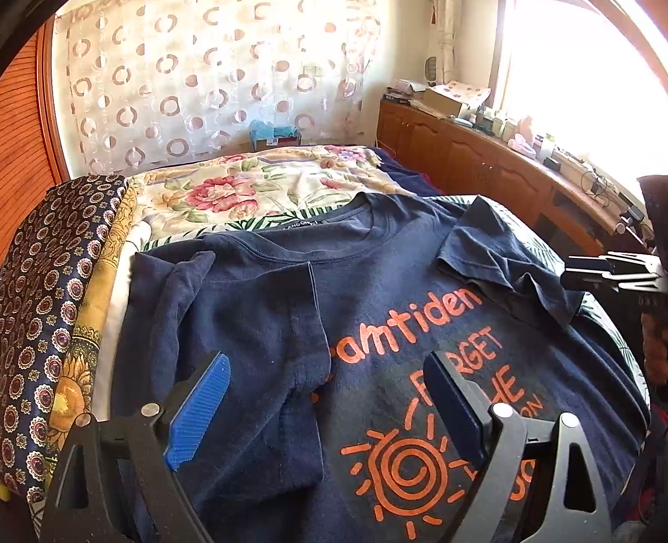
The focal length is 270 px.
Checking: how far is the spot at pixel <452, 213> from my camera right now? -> About 34.4 cm from the camera.
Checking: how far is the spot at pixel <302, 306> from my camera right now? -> About 19.7 cm from the camera.
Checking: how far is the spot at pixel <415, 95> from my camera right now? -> About 154.6 cm from the camera.
